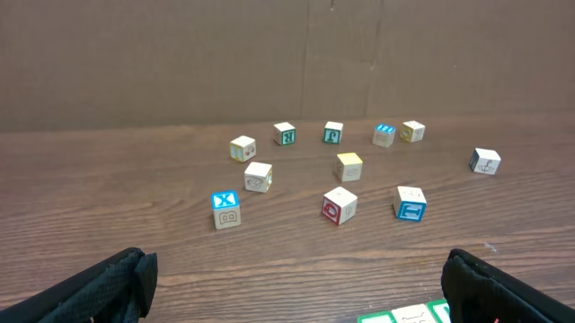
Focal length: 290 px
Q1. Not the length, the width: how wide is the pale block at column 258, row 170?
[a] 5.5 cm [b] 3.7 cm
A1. [b]

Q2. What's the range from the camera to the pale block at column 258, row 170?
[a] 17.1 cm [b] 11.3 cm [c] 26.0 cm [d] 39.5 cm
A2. [d]

